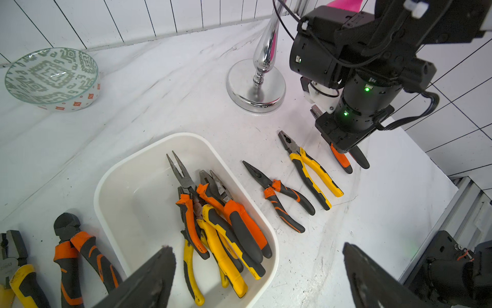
To tap the stubby cutter at 77,250 on the edge nearest to the gripper, which edge should the gripper aim for, left or right as seen by the camera? Answer: right
If you kept only the pixel columns with index above width / 2, would the stubby cutter at 77,250 still be visible? Answer: no
